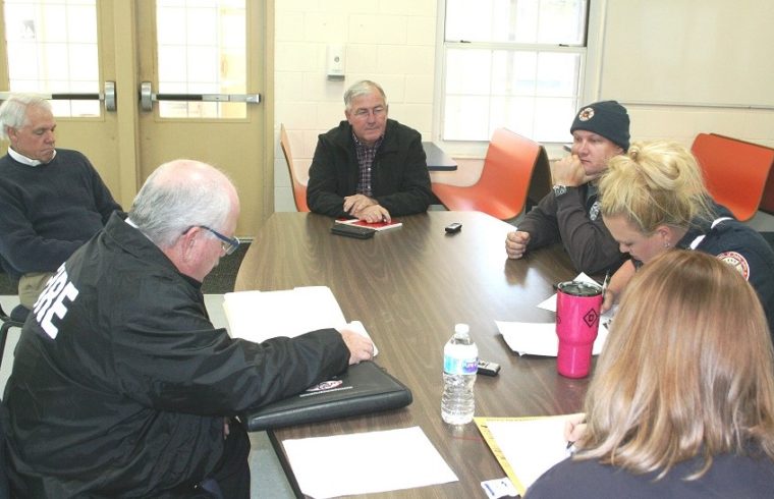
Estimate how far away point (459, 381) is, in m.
1.614
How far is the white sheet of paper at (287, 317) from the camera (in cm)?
211.5
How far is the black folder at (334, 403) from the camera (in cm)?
160.5
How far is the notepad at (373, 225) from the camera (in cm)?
324.8
